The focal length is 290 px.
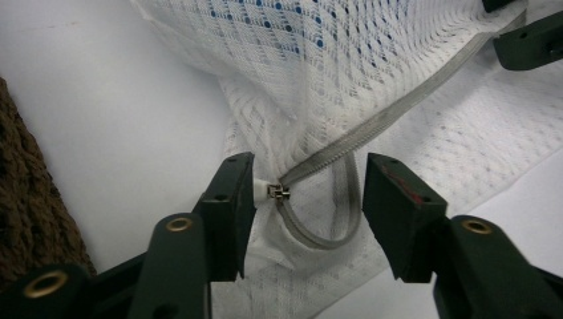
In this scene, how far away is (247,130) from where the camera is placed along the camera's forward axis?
5.08 inches

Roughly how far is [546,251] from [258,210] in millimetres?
117

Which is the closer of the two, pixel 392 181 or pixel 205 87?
pixel 392 181

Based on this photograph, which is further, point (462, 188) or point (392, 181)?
point (462, 188)

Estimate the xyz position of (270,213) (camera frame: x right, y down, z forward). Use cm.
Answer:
(-0.4, 1.9, 10.5)

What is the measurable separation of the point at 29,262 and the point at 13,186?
0.107 feet

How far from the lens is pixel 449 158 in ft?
0.441

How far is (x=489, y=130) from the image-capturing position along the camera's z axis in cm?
14.1

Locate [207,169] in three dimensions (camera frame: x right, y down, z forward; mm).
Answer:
(-35, 4, 135)

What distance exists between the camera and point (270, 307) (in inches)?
4.26

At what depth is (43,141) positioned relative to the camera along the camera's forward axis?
0.145m

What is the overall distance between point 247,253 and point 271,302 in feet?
0.077

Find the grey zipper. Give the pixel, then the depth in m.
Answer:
(399,109), 0.132 m

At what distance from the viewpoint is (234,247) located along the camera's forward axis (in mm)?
72

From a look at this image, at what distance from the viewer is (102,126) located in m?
0.147

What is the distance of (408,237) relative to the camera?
0.071m

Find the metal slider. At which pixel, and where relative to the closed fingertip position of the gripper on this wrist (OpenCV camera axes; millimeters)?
(279,193), offset (-10, 5, -9)

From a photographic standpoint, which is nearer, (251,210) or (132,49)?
(251,210)

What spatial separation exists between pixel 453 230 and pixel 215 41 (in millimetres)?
101
